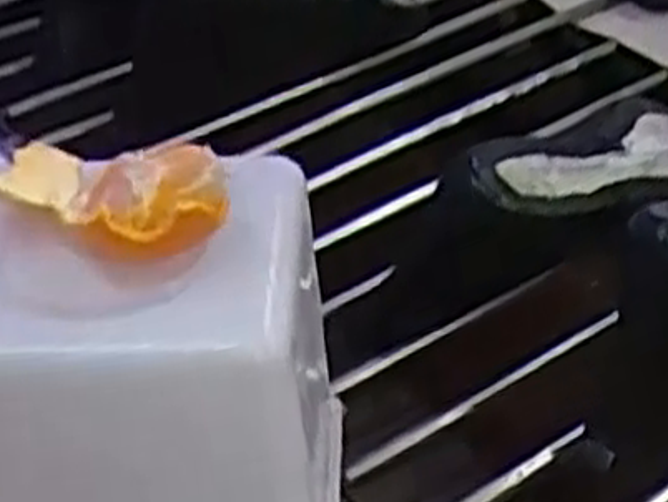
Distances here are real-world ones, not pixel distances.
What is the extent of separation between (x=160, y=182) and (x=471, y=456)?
0.887 feet

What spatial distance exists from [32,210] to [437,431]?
0.901 ft

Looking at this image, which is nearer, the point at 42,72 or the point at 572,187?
the point at 572,187

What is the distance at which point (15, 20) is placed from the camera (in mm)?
1133

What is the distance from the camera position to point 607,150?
0.744m

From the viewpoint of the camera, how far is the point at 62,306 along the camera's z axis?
0.445 m

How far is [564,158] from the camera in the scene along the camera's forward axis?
2.329 ft

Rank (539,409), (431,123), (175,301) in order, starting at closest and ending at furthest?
(175,301) → (539,409) → (431,123)

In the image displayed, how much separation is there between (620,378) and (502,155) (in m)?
0.141

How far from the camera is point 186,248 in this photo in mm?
447

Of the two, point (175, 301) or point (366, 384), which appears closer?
point (175, 301)

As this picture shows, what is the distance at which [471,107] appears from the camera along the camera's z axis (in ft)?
3.118

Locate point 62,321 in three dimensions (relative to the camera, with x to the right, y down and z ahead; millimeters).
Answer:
(-96, 25, 438)

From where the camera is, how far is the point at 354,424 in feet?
2.170

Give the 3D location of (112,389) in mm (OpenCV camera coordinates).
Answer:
(-79, 50, 440)

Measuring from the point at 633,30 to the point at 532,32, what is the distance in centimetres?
8.7

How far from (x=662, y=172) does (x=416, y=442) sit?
243mm

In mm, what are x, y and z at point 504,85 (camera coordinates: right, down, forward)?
(137, -132, 977)

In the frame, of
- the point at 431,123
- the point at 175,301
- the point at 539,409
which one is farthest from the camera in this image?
the point at 431,123

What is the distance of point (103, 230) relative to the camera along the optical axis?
1.432ft

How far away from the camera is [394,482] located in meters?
0.621

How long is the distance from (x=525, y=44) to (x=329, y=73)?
179 millimetres

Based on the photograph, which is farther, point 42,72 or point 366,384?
point 42,72
